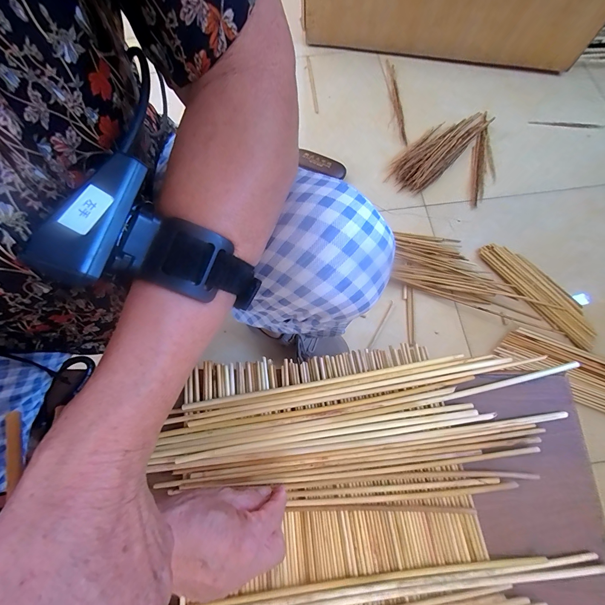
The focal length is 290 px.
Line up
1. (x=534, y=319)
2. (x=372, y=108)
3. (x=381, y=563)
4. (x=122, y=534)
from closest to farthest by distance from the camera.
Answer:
(x=122, y=534) → (x=381, y=563) → (x=534, y=319) → (x=372, y=108)

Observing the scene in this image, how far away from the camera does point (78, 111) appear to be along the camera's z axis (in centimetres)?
16.1

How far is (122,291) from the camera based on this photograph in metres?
0.285

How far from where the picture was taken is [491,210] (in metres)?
0.722

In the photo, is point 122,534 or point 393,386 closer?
point 122,534

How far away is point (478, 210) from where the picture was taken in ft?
2.384

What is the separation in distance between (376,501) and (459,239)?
0.609 metres

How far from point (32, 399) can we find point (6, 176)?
1.003 feet

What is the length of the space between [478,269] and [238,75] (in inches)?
26.39

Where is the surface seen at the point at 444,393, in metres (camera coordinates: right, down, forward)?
(0.171, 0.109, 0.350)

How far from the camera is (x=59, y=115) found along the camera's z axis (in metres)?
0.155

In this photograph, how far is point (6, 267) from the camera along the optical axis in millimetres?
157

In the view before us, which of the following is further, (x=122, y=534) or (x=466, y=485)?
(x=466, y=485)

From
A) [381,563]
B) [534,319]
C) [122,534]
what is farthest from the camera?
[534,319]

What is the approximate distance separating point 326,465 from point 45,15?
0.396 meters

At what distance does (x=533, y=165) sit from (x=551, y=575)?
92.2 cm

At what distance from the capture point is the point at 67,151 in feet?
0.556

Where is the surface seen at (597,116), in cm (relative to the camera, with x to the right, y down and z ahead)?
(80.4, -50.5, 79.2)

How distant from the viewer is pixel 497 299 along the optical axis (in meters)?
0.644

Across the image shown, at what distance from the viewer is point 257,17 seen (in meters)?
0.156

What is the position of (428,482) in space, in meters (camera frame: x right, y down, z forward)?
(0.141, 0.201, 0.325)

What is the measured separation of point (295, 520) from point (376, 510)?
9.0 cm

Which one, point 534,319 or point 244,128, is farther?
point 534,319
